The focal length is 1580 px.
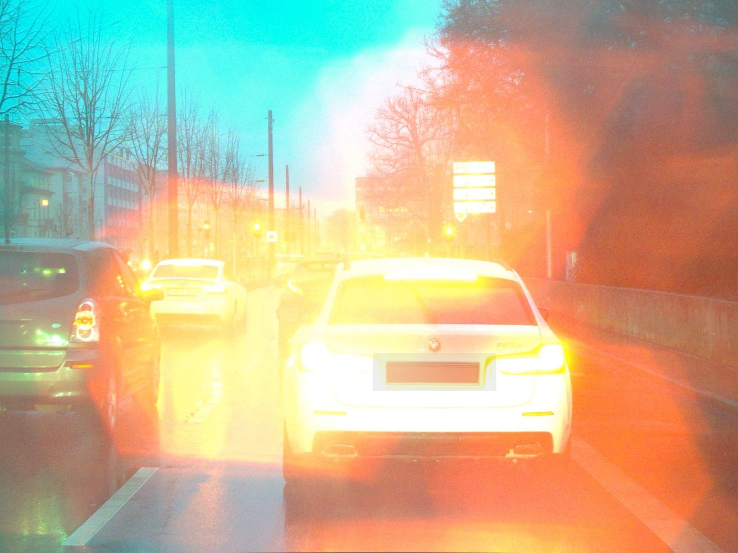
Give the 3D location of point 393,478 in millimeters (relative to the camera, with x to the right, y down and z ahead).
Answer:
(144, 1167, 9178)

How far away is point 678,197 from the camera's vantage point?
29827mm

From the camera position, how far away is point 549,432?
30.4 ft

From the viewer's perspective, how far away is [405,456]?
363 inches

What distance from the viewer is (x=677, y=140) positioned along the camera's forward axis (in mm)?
29470

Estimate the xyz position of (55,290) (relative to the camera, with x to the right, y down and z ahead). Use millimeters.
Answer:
(-2327, 100, 11732)

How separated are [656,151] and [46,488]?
2059 centimetres

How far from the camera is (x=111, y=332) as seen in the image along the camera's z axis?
1177cm

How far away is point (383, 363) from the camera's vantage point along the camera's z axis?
922cm

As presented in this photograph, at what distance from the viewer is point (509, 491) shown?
9.20 m

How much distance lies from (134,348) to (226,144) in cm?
5447

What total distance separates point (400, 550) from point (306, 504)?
600 mm

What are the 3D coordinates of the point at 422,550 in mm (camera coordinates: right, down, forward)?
(307, 1564, 9093)

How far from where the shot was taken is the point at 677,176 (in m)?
28.9

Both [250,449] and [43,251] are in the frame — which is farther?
[43,251]

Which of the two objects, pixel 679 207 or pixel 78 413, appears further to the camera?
pixel 679 207

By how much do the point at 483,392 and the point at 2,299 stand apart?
164 inches

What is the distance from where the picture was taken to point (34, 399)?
11.6m

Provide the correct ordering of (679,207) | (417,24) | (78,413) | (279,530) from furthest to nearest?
(417,24), (679,207), (78,413), (279,530)

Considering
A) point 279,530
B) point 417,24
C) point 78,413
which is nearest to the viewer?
point 279,530

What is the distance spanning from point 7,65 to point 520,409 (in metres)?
18.2

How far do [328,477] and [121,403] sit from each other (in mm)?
3687
